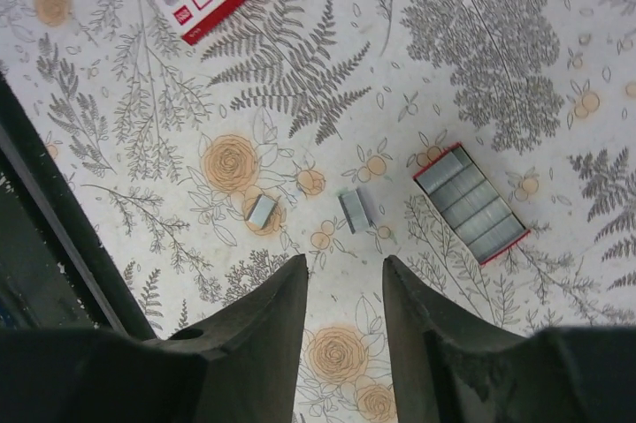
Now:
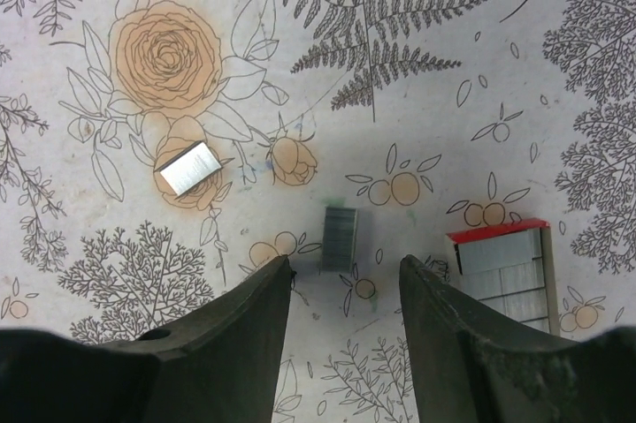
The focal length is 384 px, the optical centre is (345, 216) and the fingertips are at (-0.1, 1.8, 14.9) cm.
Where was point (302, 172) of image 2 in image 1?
[318, 184]
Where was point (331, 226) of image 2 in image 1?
[346, 205]
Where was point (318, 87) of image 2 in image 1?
[305, 138]
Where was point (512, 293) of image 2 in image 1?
[468, 192]
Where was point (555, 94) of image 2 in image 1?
[430, 74]
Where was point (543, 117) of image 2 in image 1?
[431, 89]
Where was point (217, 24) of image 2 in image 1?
[245, 134]
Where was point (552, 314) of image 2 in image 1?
[502, 194]
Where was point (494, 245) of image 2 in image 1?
[437, 169]
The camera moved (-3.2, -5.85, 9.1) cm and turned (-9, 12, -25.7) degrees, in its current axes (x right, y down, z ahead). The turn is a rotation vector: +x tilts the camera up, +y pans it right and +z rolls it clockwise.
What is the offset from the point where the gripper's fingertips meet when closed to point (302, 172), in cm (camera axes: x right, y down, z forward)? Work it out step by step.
Match in image 1: (318, 184)
Lens distortion: small
Corrected for the turn = (318, 184) rotated by (9, -12, 25.7) degrees = (267, 94)
Shift in y = 94 - 172 = -78 px
Pixels from centre = 94 - 216 = -122 px
Depth = (focal length * move down - pixels from centre * move ahead) / shift = (384 * (-5.85) - (-122) * 9.1) / (-78) = (-2246.4 - (-1110.2)) / (-78) = -1136.2 / (-78) = 14.6 cm
Right of the camera = (x - centre x) * depth / focal length = (302 - 345) * 14.6 / 384 = -1.6 cm
Down from the camera = (y - centre y) * depth / focal length = (172 - 216) * 14.6 / 384 = -1.7 cm
Offset = (right, down, depth) - fingertips = (-1.6, -1.7, 14.6) - (-0.1, 1.8, 14.9) = (-1.5, -3.5, -0.3) cm
Is that point where the fingertips would close? no
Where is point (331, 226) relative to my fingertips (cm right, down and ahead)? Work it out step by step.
Match in image 1: (346, 205)
Lens distortion: small
Corrected for the turn = (346, 205) rotated by (9, -12, 25.7) degrees = (285, 128)
Shift in y = 128 - 226 = -98 px
Pixels from centre = 128 - 216 = -88 px
Depth = (focal length * move down - pixels from centre * move ahead) / shift = (384 * (-5.85) - (-88) * 9.1) / (-98) = (-2246.4 - (-800.8)) / (-98) = -1445.6 / (-98) = 14.8 cm
Right of the camera = (x - centre x) * depth / focal length = (331 - 345) * 14.8 / 384 = -0.5 cm
Down from the camera = (y - centre y) * depth / focal length = (226 - 216) * 14.8 / 384 = 0.4 cm
Offset = (right, down, depth) - fingertips = (-0.5, 0.4, 14.8) - (-0.1, 1.8, 14.9) = (-0.4, -1.4, -0.1) cm
Is that point where the fingertips would close? maybe
